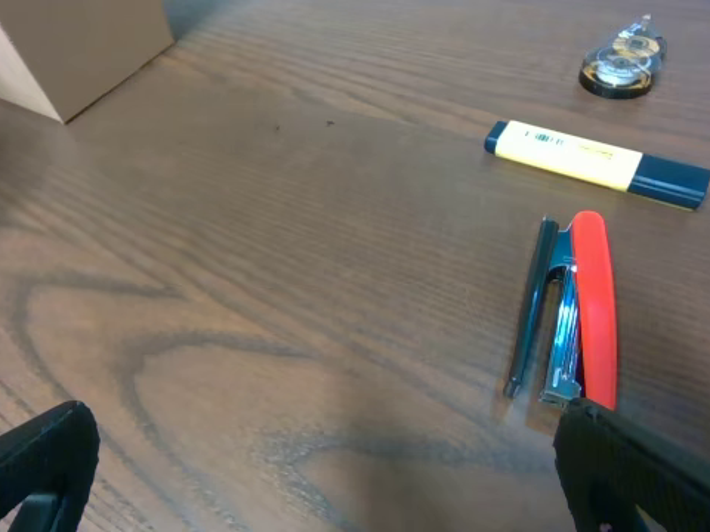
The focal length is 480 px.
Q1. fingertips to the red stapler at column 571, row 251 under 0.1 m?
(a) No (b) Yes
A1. a

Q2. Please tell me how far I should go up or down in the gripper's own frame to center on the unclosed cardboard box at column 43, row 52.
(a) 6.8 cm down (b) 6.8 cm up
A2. b

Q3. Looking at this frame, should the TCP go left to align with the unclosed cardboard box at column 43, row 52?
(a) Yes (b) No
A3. a

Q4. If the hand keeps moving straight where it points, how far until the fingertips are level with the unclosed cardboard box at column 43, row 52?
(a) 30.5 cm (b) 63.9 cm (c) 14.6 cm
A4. a

